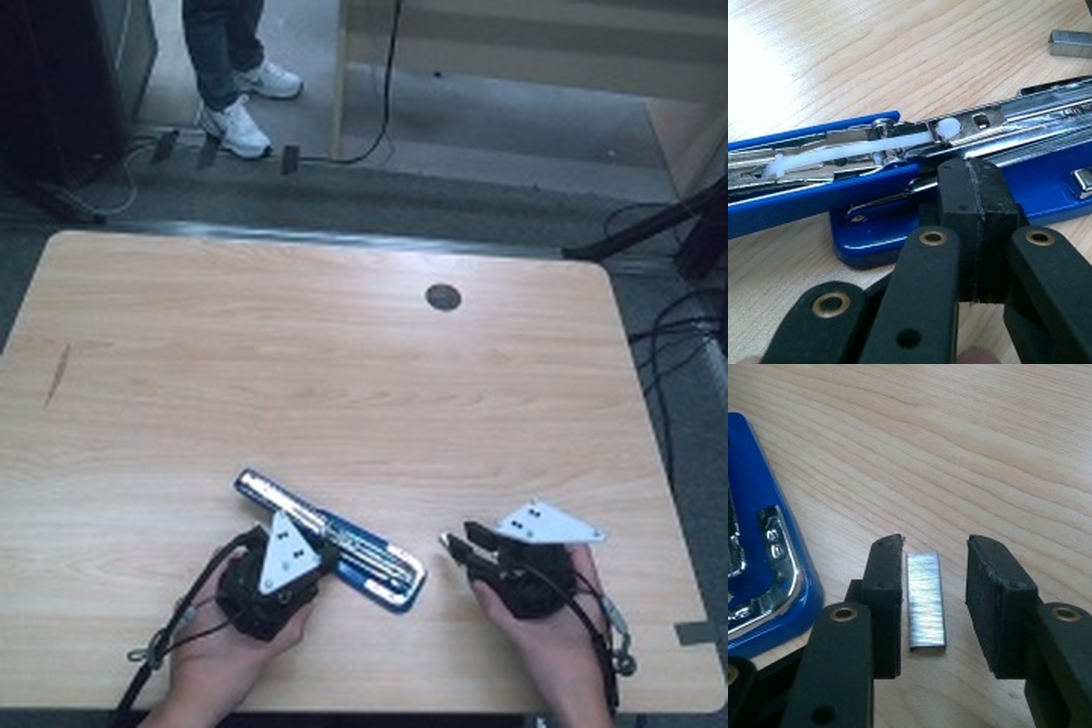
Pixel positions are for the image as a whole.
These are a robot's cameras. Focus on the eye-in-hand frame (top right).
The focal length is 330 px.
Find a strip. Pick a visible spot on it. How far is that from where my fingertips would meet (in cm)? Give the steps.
Where the fingertips would meet: at (962, 200), depth ≈ 11.2 cm
Strip: at (1085, 44), depth ≈ 17.3 cm
Forward = object depth - fingertip depth = 17.3 - 11.2 = 6.1 cm
Right of the fingertips ≈ 7.1 cm
Down from the fingertips ≈ -7.9 cm
Total distance = sqrt(forward^2 + right^2 + down^2) = sqrt(6.1^2 + 7.1^2 + (-7.9)^2) = 12.2 cm
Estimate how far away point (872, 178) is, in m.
0.093
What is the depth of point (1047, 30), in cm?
19.2
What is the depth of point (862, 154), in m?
0.098
